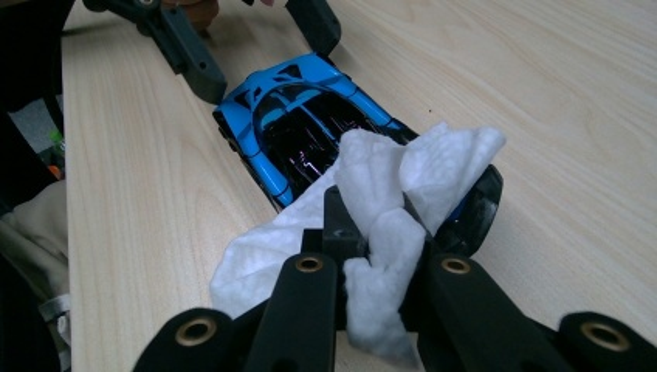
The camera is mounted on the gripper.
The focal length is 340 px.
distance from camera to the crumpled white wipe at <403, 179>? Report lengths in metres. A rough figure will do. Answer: 0.09 m.
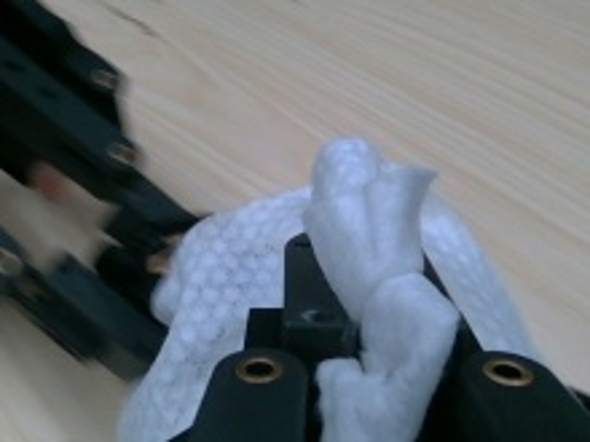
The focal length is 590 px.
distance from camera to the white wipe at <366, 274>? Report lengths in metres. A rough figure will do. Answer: 0.08 m.
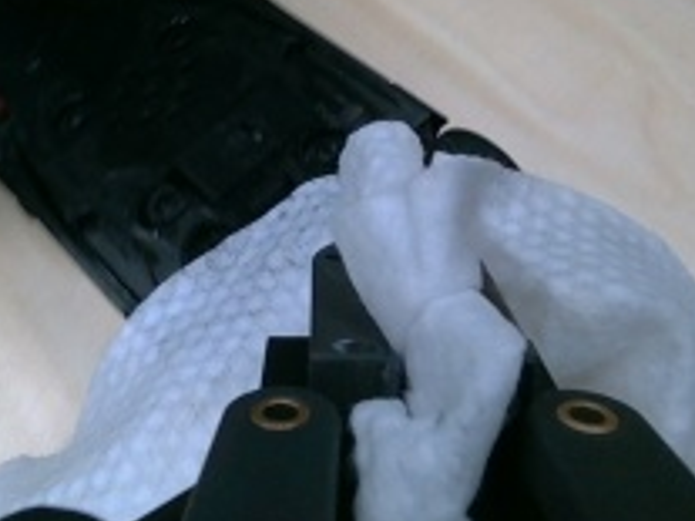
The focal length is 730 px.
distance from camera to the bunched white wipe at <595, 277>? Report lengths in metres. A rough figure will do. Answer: 0.09 m.
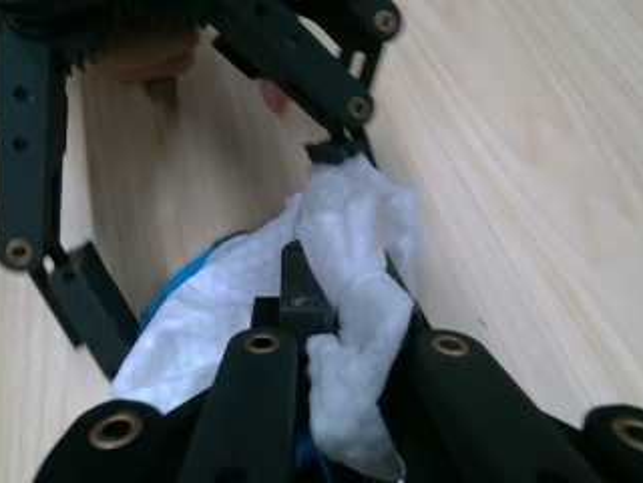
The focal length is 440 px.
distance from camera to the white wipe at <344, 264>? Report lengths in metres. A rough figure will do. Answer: 0.08 m.
